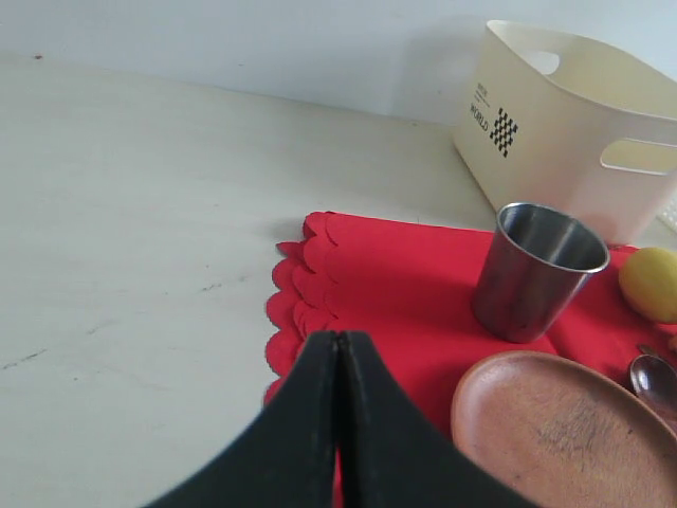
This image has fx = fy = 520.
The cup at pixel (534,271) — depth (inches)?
13.0in
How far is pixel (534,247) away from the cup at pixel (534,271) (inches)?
2.2in
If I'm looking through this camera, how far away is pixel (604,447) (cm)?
30.4cm
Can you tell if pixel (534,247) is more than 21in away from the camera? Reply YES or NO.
NO
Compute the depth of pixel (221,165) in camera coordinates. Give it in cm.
48.8cm
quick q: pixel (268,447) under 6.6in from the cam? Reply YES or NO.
YES
